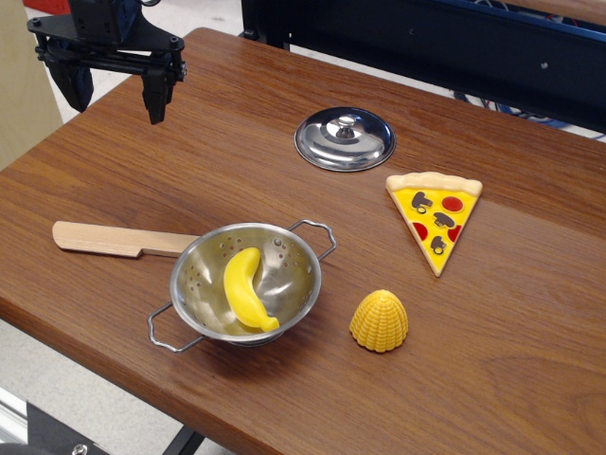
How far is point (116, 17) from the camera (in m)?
0.351
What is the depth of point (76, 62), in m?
0.390
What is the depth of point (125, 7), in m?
0.362
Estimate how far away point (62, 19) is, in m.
0.378
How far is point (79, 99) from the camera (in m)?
0.412
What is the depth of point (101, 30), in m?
0.358
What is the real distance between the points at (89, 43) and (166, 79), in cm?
5.2
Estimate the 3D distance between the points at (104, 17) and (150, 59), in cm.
4.7
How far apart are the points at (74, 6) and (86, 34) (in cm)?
2.0
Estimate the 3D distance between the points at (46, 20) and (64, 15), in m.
0.012
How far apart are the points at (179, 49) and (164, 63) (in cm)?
1.7
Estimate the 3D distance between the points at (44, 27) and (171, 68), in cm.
8.3
